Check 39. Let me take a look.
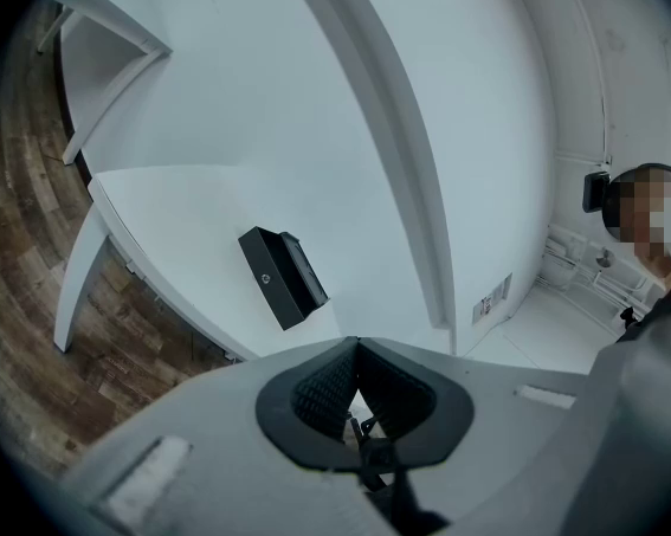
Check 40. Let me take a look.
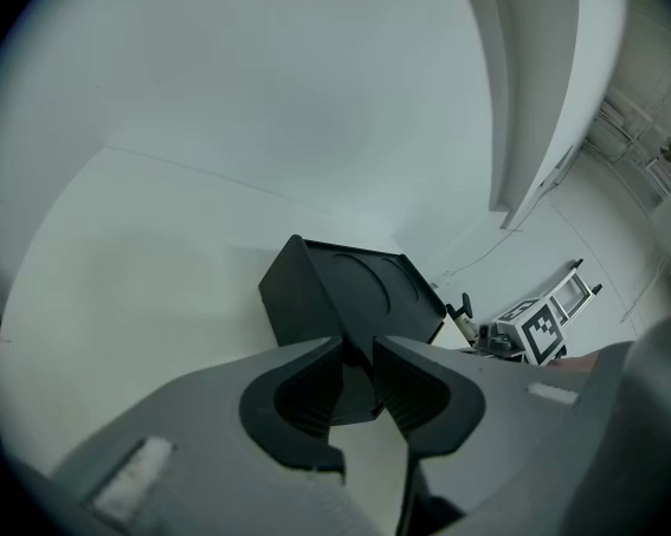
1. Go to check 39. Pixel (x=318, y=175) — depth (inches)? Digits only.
26.2
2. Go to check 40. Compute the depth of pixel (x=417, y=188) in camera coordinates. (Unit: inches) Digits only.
19.3
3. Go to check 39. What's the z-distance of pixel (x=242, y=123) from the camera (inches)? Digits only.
19.4
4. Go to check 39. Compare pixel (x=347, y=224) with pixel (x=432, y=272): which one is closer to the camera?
pixel (x=347, y=224)
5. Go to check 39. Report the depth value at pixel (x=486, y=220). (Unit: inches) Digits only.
32.6
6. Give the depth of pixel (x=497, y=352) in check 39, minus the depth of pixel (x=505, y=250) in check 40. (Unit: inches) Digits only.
8.5
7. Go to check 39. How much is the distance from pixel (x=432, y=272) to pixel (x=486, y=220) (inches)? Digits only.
19.4
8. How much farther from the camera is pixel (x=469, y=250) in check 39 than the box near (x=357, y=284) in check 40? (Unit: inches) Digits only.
29.6
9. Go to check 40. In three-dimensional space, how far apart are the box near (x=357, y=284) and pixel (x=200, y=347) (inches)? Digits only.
5.0
